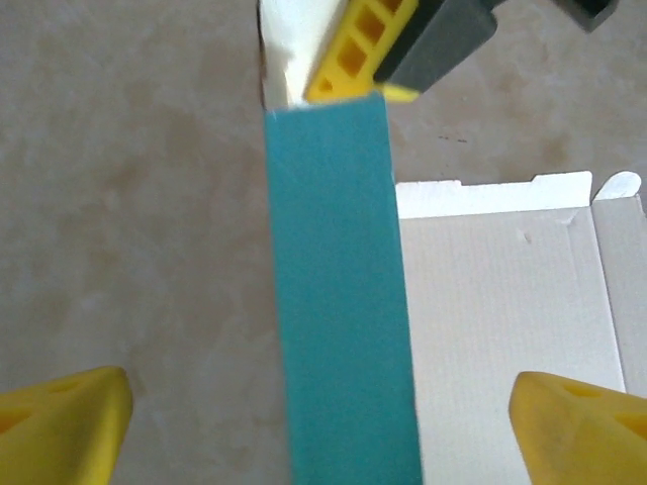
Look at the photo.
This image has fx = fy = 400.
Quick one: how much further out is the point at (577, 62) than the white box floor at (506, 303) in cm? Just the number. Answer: 6.3
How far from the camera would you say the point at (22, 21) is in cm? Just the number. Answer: 39.3
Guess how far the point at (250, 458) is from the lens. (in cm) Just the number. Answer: 23.4
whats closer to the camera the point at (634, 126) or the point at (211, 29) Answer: point at (634, 126)
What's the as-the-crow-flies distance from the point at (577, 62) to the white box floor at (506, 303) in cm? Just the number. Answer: 21.4
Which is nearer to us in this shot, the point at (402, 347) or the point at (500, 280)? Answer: point at (402, 347)
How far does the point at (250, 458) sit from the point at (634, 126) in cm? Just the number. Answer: 35.1
